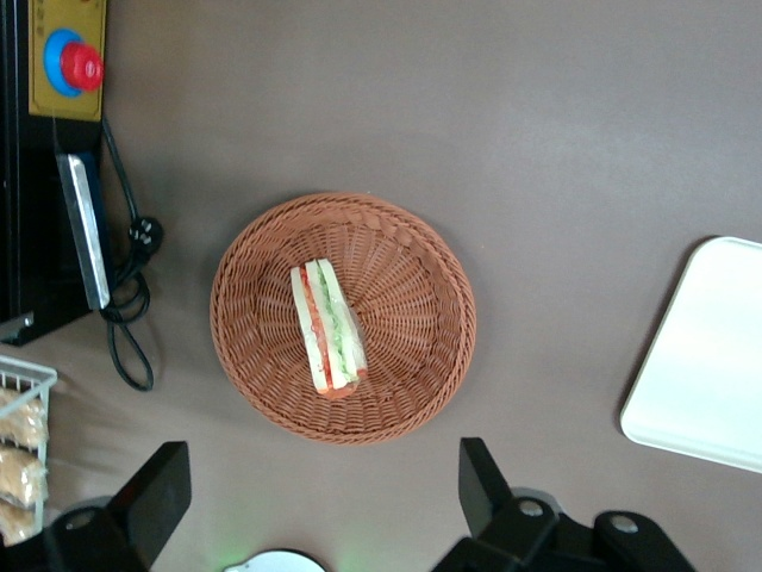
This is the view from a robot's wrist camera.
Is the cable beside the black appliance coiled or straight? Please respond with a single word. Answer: Coiled
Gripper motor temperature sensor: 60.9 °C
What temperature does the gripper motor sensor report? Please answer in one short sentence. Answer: The gripper motor sensor reports a temperature of 60.9 °C.
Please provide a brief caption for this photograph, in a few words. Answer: Sandwich in a round wicker basket
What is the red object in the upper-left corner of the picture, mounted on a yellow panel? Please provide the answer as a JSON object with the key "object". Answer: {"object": "push button"}
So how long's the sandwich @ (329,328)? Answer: ~14.9cm
